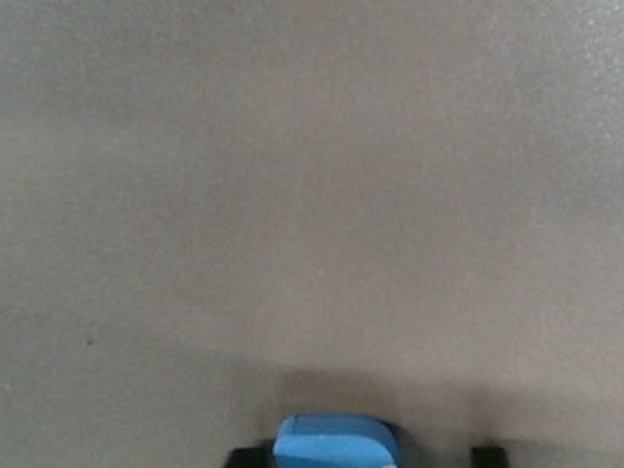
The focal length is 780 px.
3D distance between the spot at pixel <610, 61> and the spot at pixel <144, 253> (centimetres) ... 9.4
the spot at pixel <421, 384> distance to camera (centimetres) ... 15.5
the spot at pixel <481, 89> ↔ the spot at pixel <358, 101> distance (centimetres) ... 2.2
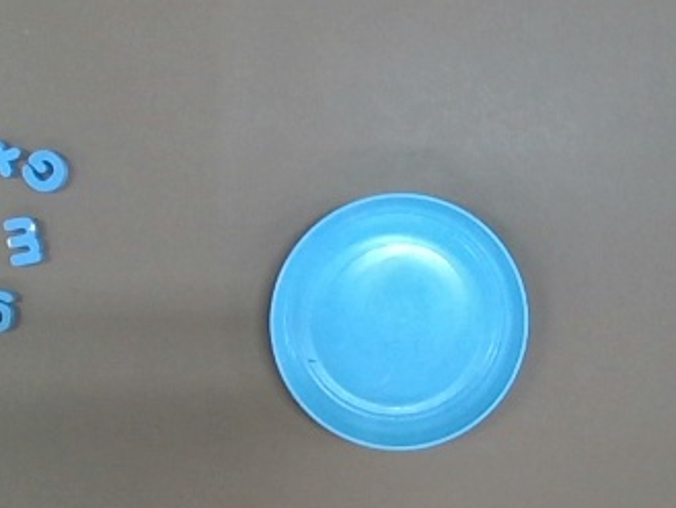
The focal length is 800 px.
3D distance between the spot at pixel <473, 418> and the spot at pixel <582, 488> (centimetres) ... 11.5
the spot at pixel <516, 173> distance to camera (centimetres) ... 62.3
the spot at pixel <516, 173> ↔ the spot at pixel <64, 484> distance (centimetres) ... 43.7
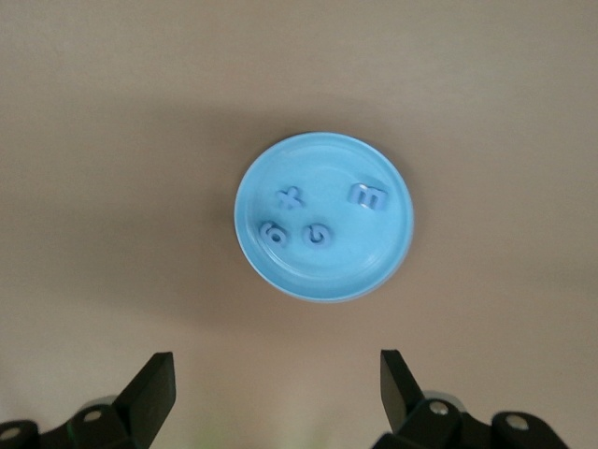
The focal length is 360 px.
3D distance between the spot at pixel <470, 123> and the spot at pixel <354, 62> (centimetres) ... 13.5
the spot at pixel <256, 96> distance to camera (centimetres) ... 39.2
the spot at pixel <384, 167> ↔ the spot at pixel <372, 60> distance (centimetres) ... 10.9
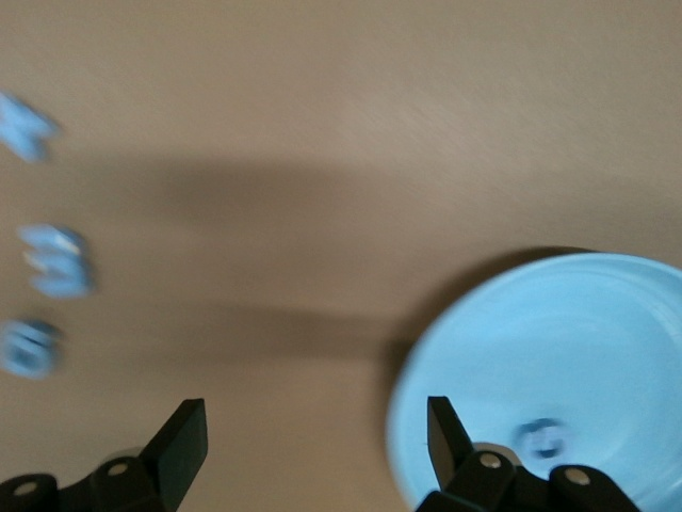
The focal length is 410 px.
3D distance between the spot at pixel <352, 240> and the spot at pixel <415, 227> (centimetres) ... 3.5
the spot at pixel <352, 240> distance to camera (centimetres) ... 22.8
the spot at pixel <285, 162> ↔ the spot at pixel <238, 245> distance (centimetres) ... 5.3
